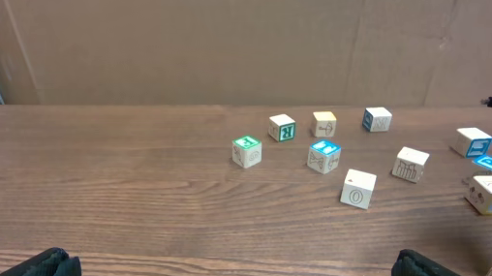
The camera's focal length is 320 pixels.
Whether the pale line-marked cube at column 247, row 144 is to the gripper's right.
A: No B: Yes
B
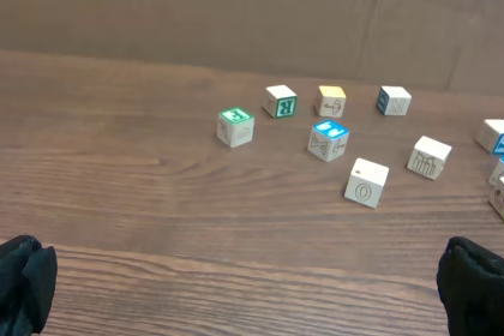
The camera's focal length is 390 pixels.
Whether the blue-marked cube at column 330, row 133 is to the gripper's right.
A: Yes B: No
A
